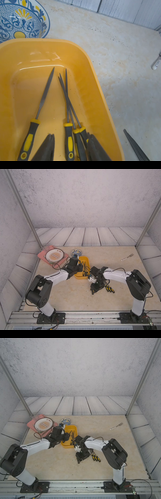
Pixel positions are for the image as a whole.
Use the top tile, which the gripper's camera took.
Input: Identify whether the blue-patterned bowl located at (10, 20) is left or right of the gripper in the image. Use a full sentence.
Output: To line up with the blue-patterned bowl located at (10, 20), the gripper must shift left.
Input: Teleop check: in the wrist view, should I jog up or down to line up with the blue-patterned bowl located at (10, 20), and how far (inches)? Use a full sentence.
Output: The TCP, moving up or down in the tool frame to center on the blue-patterned bowl located at (10, 20), needs to go 4 inches up.
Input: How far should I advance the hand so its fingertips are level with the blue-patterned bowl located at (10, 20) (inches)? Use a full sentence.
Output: Along the tool axis, the blue-patterned bowl located at (10, 20) sits beyond the tool tip by 7 inches.
